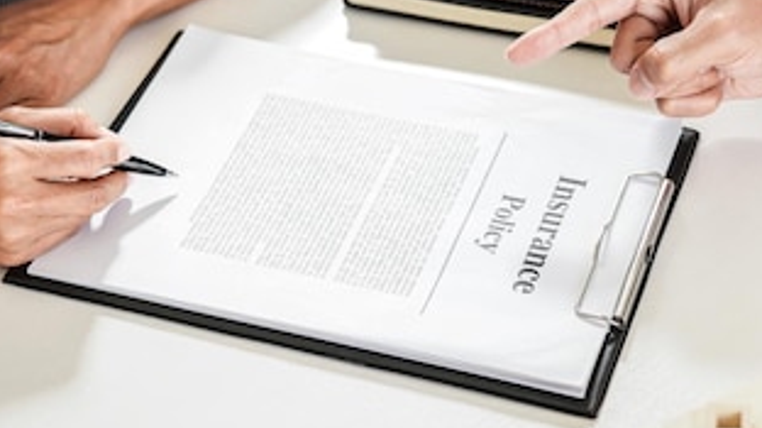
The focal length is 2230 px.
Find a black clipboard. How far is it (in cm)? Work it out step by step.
Position in the image: (409, 365)
Edge pixels: (3, 277), (638, 302)
Apparent size = √((638 - 3)² + (302 - 277)²) = 635 px
True size ≈ 31.7 cm
Depth = focal length × true size / apparent size = 2230 × 31.7 / 635 = 111.3 cm
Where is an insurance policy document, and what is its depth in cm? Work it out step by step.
Position in the image: (377, 209)
Edge pixels: (40, 258), (636, 238)
Apparent size = √((636 - 40)² + (258 - 238)²) = 596 px
True size ≈ 31.0 cm
Depth = focal length × true size / apparent size = 2230 × 31.0 / 596 = 116.0 cm
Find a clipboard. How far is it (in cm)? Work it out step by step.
Position in the image: (589, 297)
Edge pixels: (13, 267), (648, 277)
Apparent size = √((648 - 13)² + (277 - 267)²) = 635 px
True size ≈ 31.9 cm
Depth = focal length × true size / apparent size = 2230 × 31.9 / 635 = 112.0 cm
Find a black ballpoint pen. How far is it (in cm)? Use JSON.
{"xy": [28, 133], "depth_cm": 116.6}
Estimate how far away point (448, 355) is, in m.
1.089
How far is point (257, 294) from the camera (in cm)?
112.2
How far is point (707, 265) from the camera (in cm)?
113.7
